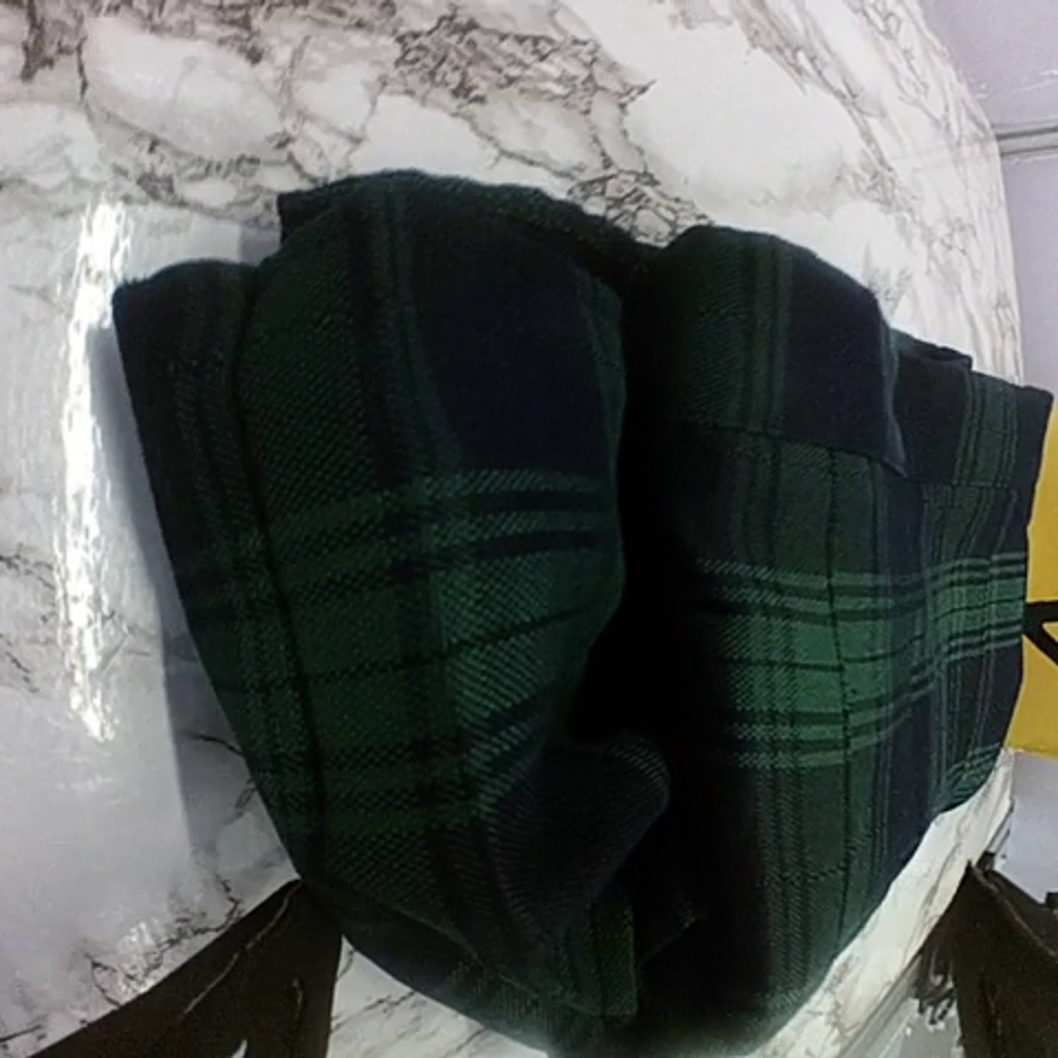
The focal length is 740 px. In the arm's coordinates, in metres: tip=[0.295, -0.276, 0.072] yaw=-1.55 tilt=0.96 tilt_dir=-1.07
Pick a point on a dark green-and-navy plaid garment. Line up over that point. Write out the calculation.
Dark green-and-navy plaid garment: at (600, 560)
Spot straight below the gripper: (590, 909)
Error right in the image ≈ 0.012 m
Error up in the image ≈ 0.050 m
Image right, in the arm's axes = (cos(yaw), sin(yaw)) = (cos(-1.55), sin(-1.55)) = (0.021, -1.000)
Image up, in the arm's axes = (-sin(yaw), cos(yaw)) = (1.000, 0.021)
Move = error right · image right + error up · image up = 0.012 · (0.021, -1.000) + 0.050 · (1.000, 0.021) = (0.050, -0.011) m
Target = tip + move = (0.295, -0.276) + (0.050, -0.011) = (0.345, -0.287) m
Distance to move = √(0.050² + (-0.011)²) = 0.051 m
Already lined up (within 0.02 m)? 0.051 ≥ 0.02, so no
